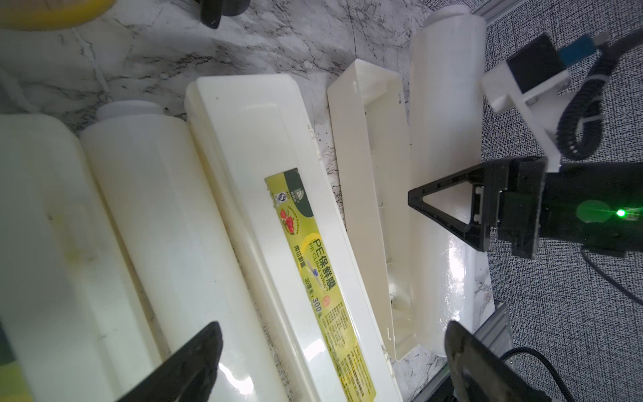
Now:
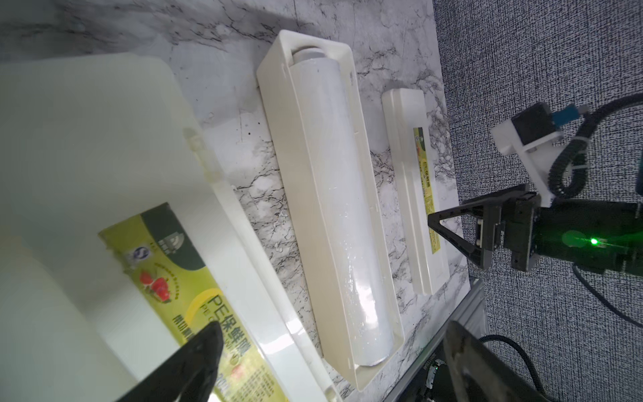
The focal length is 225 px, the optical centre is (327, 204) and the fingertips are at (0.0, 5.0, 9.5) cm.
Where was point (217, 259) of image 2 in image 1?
[320, 214]
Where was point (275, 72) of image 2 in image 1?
[345, 90]
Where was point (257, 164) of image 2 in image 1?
[324, 164]
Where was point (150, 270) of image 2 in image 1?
[285, 210]
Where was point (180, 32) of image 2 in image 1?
[282, 65]
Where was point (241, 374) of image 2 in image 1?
[329, 303]
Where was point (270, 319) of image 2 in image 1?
[349, 270]
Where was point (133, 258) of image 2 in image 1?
[278, 199]
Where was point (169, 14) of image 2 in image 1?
[277, 53]
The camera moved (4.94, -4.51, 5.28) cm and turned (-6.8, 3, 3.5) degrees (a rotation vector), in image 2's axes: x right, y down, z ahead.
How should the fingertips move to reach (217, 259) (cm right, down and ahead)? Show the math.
Match in image 1: (320, 214)
Lens distortion: small
Corrected for the turn = (320, 214) rotated by (6.8, -3, -3.5) degrees = (308, 188)
Shift in x = 308 - 217 = 91 px
Pixels from centre = 308 - 327 = -19 px
Depth = (focal length × move right - pixels from centre × move ahead) / shift = (225 × 4.94 - (-19) × 5.28) / 91 = (1111.5 - (-100.32)) / 91 = 1211.82 / 91 = 13.3 cm
Right of the camera ≈ -6.5 cm
Down from the camera ≈ 3.0 cm
From the fingertips = (right, down, depth) - fingertips = (-6.5, 3.0, 13.3) - (0.0, 5.0, 9.5) = (-6.5, -2.0, 3.8) cm
Is that point where the fingertips would close? no
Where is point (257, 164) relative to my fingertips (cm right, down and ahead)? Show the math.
Match in image 1: (324, 164)
Lens distortion: small
Corrected for the turn = (324, 164) rotated by (6.8, -3, -3.5) degrees = (309, 136)
Shift in x = 309 - 257 = 52 px
Pixels from centre = 309 - 327 = -18 px
Depth = (focal length × move right - pixels from centre × move ahead) / shift = (225 × 4.94 - (-18) × 5.28) / 52 = (1111.5 - (-95.04)) / 52 = 1206.54 / 52 = 23.2 cm
Right of the camera ≈ -7.3 cm
Down from the camera ≈ -3.9 cm
From the fingertips = (right, down, depth) - fingertips = (-7.3, -3.9, 23.2) - (0.0, 5.0, 9.5) = (-7.3, -8.9, 13.7) cm
Is that point where the fingertips would close? no
